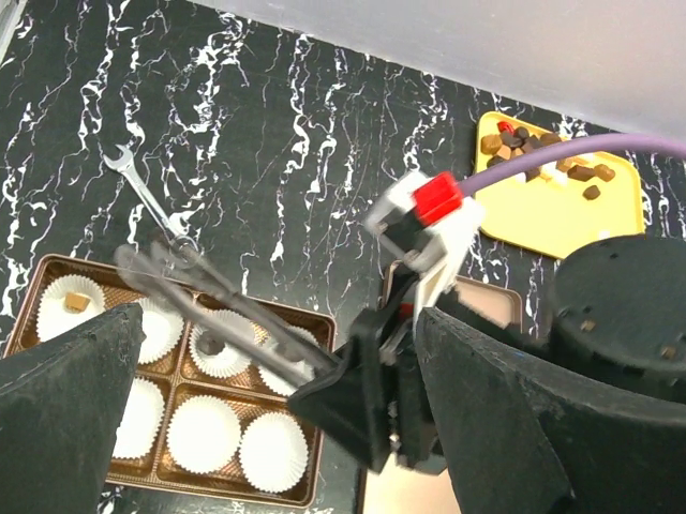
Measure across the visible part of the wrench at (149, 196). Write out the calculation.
Actual size ≈ 14.0 cm
Endpoints: (119, 158), (189, 246)
Size in pixels = sqrt((189 - 119)^2 + (246 - 158)^2) = 112 px
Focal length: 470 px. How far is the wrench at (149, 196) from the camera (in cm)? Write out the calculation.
Depth = focal length * actual size / size in pixels = 470 * 14.0 / 112 = 58.8 cm
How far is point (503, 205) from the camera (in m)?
0.699
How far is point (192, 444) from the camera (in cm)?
46.9
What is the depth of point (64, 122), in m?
0.571
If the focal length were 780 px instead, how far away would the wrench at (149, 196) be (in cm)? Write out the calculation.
Depth = focal length * actual size / size in pixels = 780 * 14.0 / 112 = 97.5 cm
